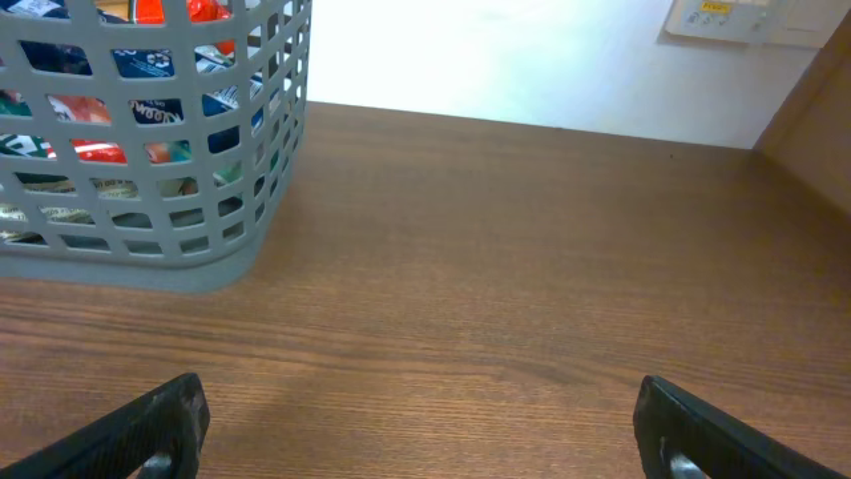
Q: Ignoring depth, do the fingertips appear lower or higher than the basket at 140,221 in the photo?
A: Lower.
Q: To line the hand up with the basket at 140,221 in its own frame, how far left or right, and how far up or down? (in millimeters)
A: Left 168 mm / down 26 mm.
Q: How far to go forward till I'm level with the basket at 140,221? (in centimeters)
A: 16.2 cm.
